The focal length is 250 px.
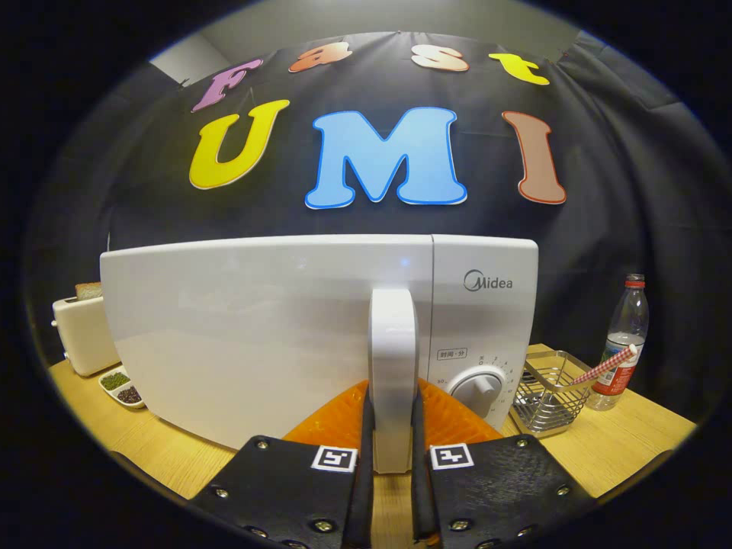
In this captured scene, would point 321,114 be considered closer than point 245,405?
No

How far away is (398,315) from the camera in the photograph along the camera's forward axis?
11.5 centimetres

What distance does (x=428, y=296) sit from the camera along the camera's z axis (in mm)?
134

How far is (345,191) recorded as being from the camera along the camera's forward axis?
468 millimetres

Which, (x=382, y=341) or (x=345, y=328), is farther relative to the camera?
(x=345, y=328)

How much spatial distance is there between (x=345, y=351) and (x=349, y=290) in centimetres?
4.1

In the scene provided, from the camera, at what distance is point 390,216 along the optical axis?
45.9cm

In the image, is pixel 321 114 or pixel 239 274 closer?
pixel 239 274

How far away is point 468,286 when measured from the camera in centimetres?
13.3

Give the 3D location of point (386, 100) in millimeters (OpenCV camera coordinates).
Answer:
(32, -476, 452)

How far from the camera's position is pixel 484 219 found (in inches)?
17.14

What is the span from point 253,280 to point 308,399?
0.092 meters

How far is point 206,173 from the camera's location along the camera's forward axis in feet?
1.656

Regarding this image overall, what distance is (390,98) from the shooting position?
451 mm

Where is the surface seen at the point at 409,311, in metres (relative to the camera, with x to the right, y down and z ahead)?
(0.021, 0.020, 0.116)

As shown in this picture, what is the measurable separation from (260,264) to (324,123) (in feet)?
1.681

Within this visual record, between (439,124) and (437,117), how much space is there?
0.084 feet
